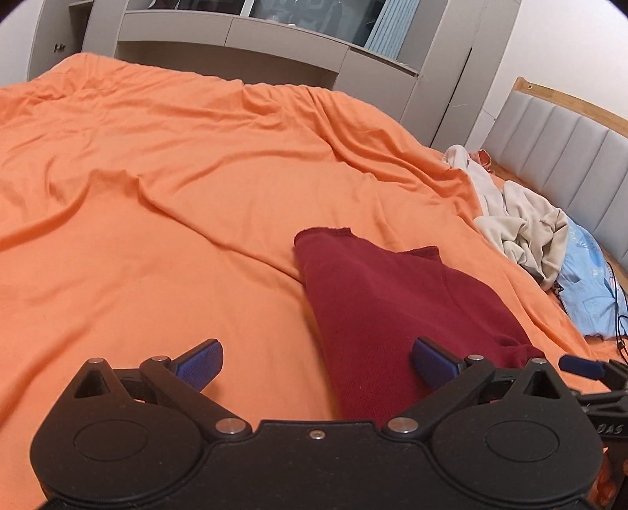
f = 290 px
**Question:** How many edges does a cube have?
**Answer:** A cube has twelve edges.

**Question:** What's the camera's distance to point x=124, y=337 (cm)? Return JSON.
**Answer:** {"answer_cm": 17.5}

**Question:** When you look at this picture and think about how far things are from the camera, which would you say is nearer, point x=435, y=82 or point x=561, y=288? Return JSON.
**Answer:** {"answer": "point x=561, y=288"}

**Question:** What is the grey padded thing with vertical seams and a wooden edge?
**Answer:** A headboard.

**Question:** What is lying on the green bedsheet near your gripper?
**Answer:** The sheet is orange; a dark red garment.

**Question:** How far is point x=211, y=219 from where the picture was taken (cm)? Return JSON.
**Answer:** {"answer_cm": 31.9}

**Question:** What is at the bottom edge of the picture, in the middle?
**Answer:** It is part of your own black gripper.

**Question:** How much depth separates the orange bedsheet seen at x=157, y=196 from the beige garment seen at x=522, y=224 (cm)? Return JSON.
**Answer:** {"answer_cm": 24.4}

